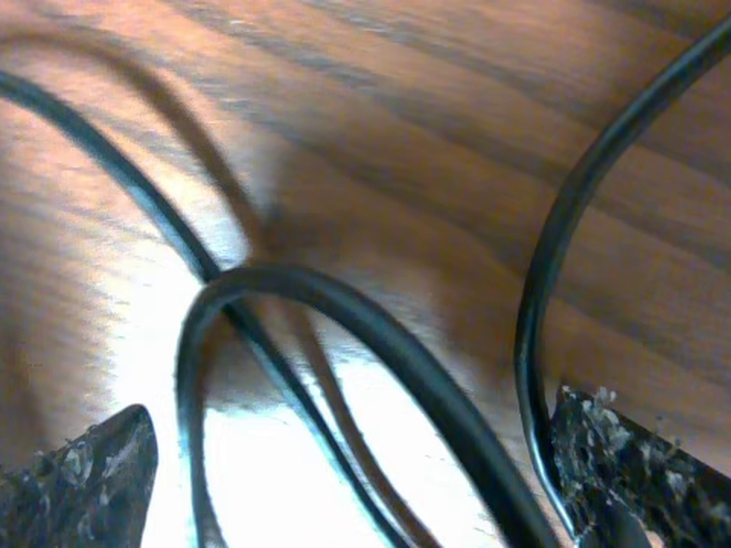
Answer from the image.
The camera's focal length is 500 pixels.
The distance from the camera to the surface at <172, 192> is 9.2 centimeters.
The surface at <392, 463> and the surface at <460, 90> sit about 7.2 centimeters from each other.
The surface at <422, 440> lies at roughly 9.8 centimeters from the camera.
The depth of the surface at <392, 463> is 10.0 centimeters.
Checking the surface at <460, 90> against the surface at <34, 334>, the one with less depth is the surface at <460, 90>.
